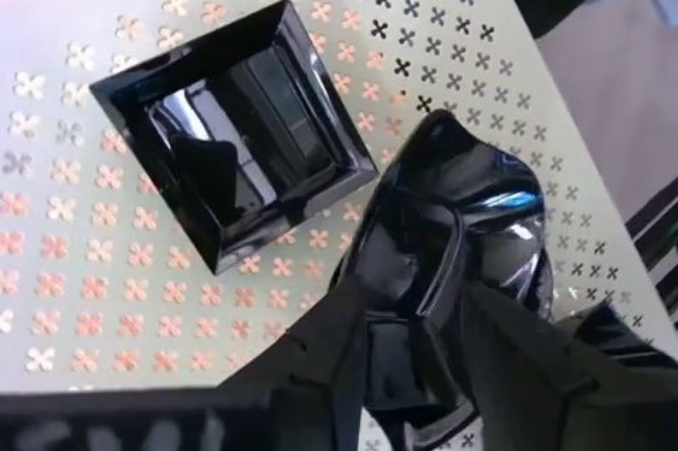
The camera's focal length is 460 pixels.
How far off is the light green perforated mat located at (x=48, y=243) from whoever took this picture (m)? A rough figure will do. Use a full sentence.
The distance from the camera to the light green perforated mat located at (x=48, y=243) comes out to 0.13m.
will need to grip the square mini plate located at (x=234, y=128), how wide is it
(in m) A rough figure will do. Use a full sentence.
The estimated width of the square mini plate located at (x=234, y=128) is 0.06m.
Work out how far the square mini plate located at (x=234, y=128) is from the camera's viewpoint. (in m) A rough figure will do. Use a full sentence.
The depth of the square mini plate located at (x=234, y=128) is 0.14m.
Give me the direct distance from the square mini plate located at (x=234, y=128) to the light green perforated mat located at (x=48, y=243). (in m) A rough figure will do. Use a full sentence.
The square mini plate located at (x=234, y=128) and the light green perforated mat located at (x=48, y=243) sit about 0.06m from each other.
